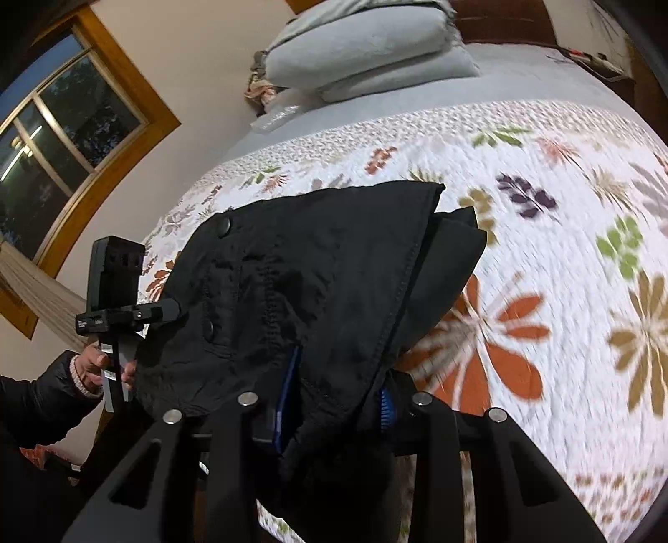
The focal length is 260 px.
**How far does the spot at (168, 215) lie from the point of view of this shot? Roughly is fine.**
87 cm, roughly.

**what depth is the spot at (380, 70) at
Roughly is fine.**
I'd say 64 cm.

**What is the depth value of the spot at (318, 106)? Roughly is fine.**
91 cm.

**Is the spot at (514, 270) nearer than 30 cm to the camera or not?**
Yes.

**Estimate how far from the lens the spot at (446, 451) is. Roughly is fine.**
Roughly 5 cm from the viewpoint.

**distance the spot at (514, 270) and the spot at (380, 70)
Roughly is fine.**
Best guess: 85 cm.

